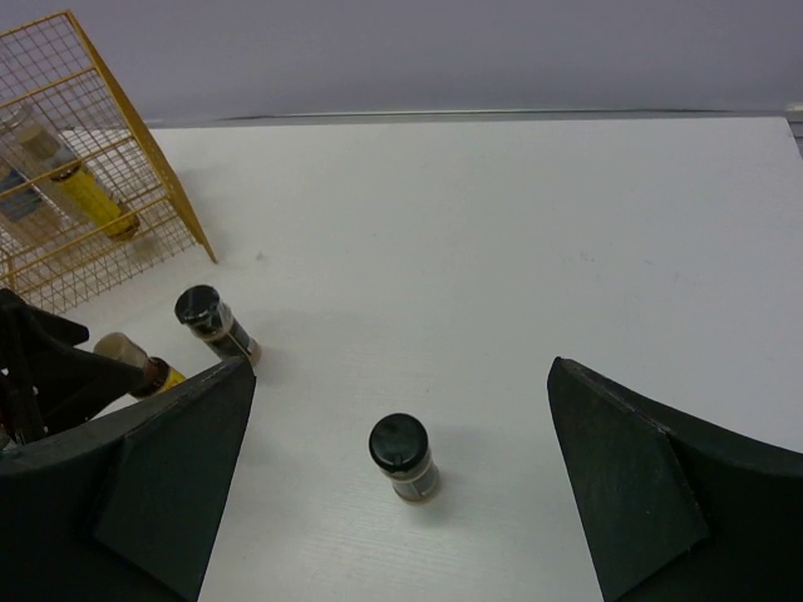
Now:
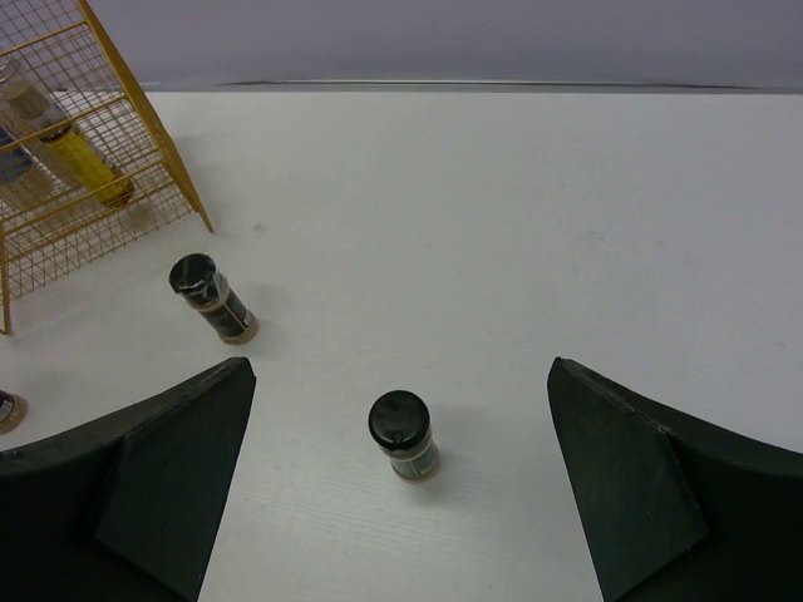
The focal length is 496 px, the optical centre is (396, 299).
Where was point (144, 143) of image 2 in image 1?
[149, 179]
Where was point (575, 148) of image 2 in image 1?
[565, 173]
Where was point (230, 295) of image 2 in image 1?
[233, 324]
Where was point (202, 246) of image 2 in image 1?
[206, 277]
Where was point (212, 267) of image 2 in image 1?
[216, 298]
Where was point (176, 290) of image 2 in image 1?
[181, 320]
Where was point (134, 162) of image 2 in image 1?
[140, 197]
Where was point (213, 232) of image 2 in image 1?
[217, 263]
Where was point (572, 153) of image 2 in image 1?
[562, 178]
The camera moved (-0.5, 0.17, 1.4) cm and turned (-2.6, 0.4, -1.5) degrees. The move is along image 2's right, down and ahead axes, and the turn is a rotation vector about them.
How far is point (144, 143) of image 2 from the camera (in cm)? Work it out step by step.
Match in image 1: (149, 179)
Lens distortion: small
Corrected for the turn = (149, 179) rotated by (2.6, -0.4, 1.5) degrees = (145, 148)
Disparity in y = 148 - 143 = 5 px, too small to triangulate
Estimated depth ≈ 67.7 cm
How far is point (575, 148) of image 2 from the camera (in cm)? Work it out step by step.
Match in image 1: (565, 173)
Lens distortion: small
Corrected for the turn = (565, 173) rotated by (2.6, -0.4, 1.5) degrees = (567, 154)
Disparity in x = 567 - 575 = -8 px, too small to triangulate
Estimated depth ≈ 57.7 cm
